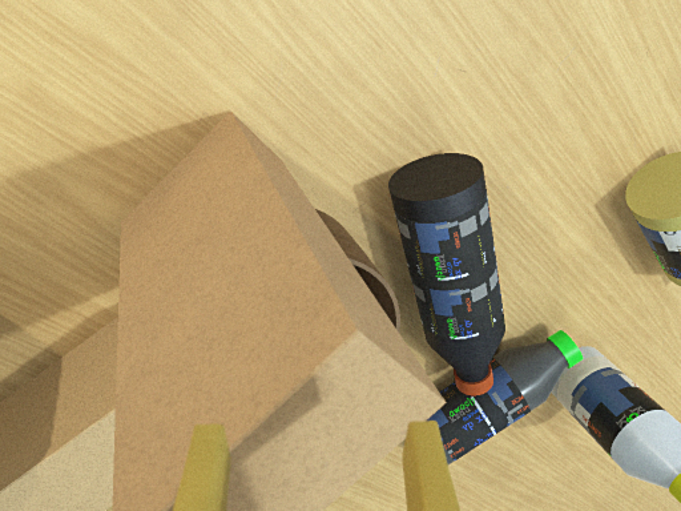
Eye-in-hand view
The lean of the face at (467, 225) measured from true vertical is 84°.
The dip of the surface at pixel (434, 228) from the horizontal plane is 33°.
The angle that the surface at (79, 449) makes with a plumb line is 90°.
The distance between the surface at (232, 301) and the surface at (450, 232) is 185 millimetres.
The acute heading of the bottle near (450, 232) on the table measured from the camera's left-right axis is 74°.
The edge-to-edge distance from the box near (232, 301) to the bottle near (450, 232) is 65 millimetres.
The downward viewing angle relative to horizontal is 56°.
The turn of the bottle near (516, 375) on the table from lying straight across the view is 28°.
